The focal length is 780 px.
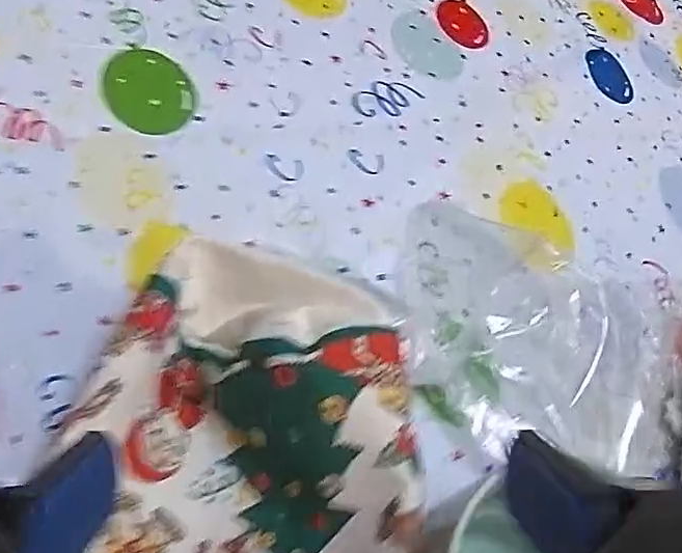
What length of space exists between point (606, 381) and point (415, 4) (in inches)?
9.26

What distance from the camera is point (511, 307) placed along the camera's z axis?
1.112 feet

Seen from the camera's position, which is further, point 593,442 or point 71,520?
point 593,442

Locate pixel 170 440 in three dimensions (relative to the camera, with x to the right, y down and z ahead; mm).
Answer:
(-53, 51, 235)

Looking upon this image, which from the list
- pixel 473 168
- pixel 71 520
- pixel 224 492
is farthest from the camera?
pixel 473 168

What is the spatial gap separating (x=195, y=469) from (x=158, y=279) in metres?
0.061

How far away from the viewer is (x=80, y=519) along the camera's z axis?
0.113 m

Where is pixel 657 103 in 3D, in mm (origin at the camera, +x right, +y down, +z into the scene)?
(208, -112, 470)

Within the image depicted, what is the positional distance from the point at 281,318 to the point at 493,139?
19.7cm

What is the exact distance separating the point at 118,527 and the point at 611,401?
22.0 cm

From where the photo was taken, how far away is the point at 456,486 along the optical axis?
28.6 cm

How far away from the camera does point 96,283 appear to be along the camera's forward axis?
0.903ft

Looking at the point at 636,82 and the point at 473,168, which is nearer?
the point at 473,168

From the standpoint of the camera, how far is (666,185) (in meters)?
0.430

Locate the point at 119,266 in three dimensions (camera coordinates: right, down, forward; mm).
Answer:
(-82, -4, 282)

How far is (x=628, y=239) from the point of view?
392 millimetres

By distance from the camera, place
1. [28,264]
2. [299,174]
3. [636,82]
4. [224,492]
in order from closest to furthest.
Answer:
1. [224,492]
2. [28,264]
3. [299,174]
4. [636,82]

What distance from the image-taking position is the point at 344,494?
0.220 metres

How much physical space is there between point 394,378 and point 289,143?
14.8 centimetres

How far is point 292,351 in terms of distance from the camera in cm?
23.1

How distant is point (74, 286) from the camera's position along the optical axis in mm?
271

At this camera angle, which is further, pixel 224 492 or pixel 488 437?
pixel 488 437

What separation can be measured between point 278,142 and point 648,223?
0.210 meters
